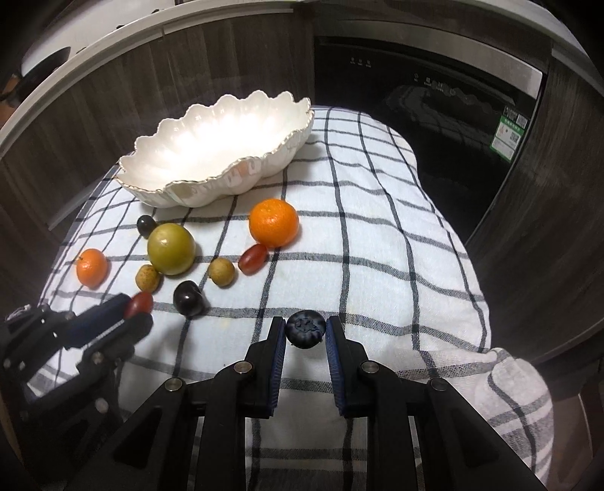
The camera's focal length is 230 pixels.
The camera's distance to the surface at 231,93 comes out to 0.506 m.
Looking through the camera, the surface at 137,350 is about 0.154 m away.
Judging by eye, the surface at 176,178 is 0.286 m from the camera.
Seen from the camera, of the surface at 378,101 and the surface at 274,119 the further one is the surface at 378,101.
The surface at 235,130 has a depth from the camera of 0.347 m.
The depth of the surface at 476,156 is 0.290 m.
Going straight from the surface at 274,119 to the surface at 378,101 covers 0.273 m.
